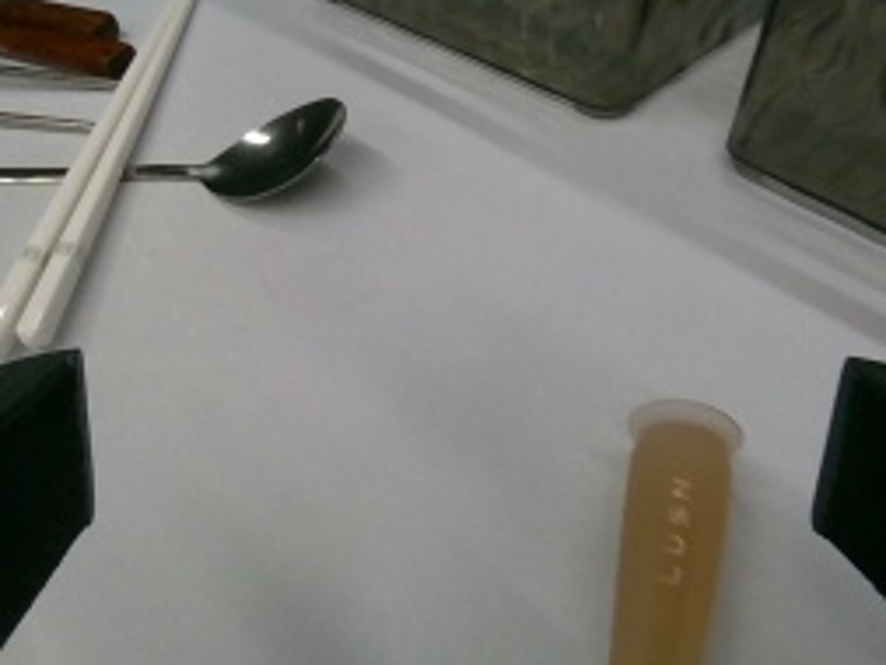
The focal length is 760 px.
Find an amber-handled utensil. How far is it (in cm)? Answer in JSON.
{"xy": [688, 435], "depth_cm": 14.3}
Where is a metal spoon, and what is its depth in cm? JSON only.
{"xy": [267, 159], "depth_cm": 21.9}
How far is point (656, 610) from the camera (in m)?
0.12
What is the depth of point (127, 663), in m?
0.14
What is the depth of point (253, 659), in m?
0.14
